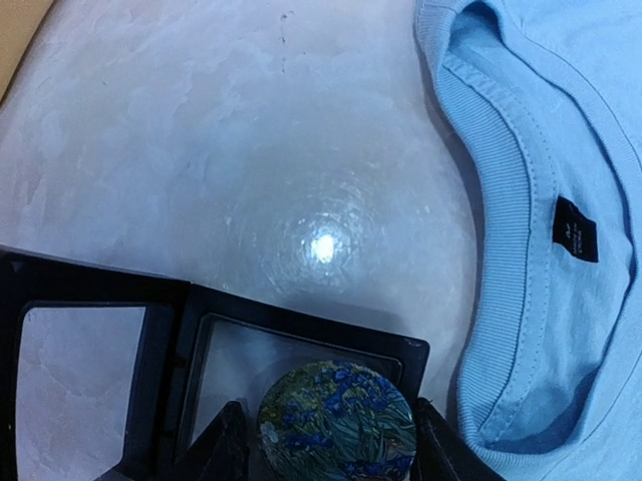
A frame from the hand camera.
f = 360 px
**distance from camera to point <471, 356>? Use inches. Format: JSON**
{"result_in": 3.7}

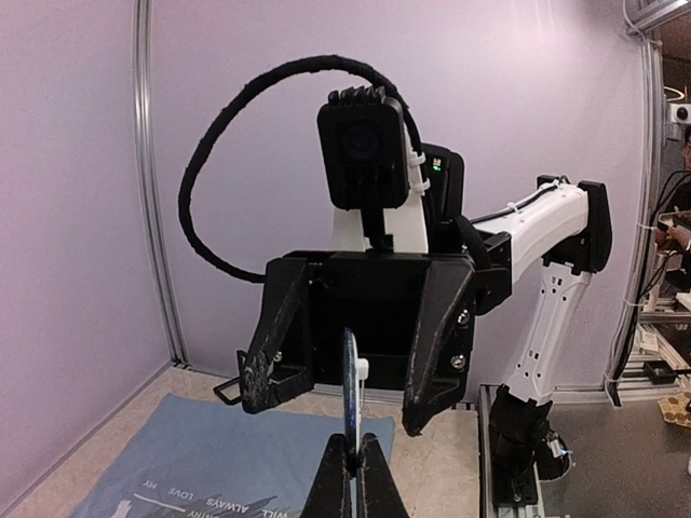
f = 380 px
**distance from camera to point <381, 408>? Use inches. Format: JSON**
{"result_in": 27.5}

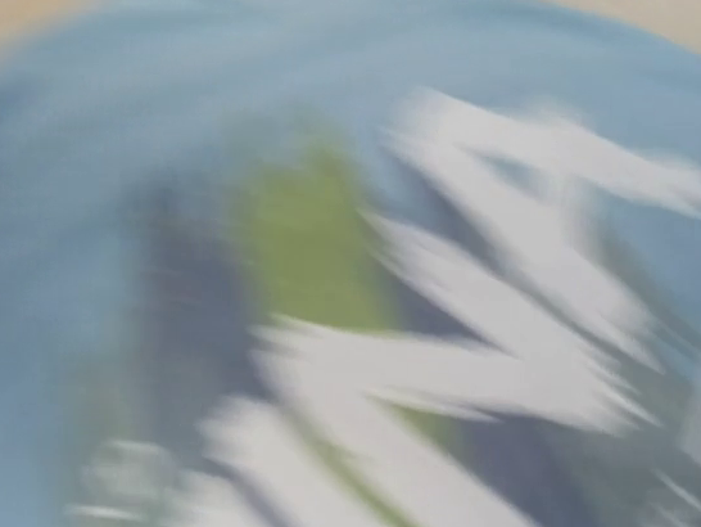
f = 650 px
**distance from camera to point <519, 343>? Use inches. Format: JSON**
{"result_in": 7.5}

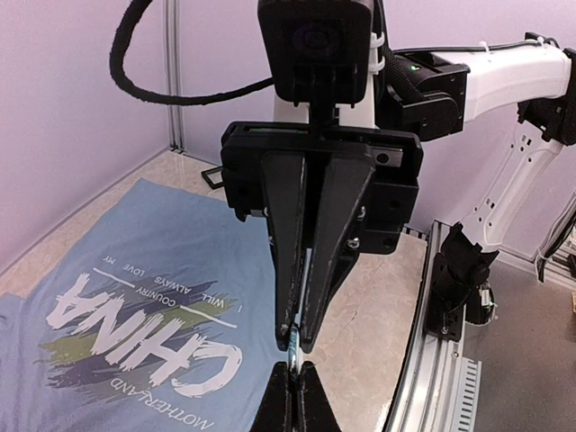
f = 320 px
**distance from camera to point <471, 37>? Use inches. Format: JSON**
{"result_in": 17.7}

